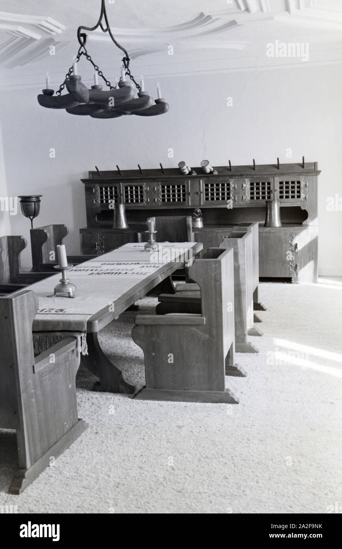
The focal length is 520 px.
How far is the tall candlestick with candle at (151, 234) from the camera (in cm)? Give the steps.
Endpoints: (151, 217), (151, 250)
Actual size ≈ 28.9 cm
Size in the image = 250 − 217 = 33 px
Depth = focal length × actual size / size in the image = 520 × 28.9 / 33 = 455.4 cm
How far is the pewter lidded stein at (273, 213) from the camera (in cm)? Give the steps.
Endpoints: (272, 199), (272, 227)
Actual size ≈ 33.4 cm
Size in the image = 227 − 199 = 28 px
Depth = focal length × actual size / size in the image = 520 × 33.4 / 28 = 620.3 cm
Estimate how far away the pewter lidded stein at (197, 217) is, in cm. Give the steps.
Endpoints: (197, 208), (198, 228)
Actual size ≈ 25.6 cm
Size in the image = √((198 − 197)² + (228 − 208)²) = 20 px
Depth = focal length × actual size / size in the image = 520 × 25.6 / 20 = 665.6 cm
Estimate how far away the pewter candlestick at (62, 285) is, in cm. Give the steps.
Endpoints: (63, 268), (63, 297)
Actual size ≈ 17.3 cm
Size in the image = 297 − 268 = 29 px
Depth = focal length × actual size / size in the image = 520 × 17.3 / 29 = 310.2 cm
